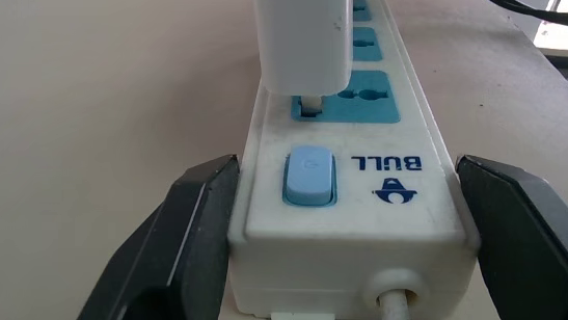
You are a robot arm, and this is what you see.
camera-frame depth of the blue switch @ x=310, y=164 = 98 millimetres.
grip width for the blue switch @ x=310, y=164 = 12 millimetres.
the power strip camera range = 86 millimetres.
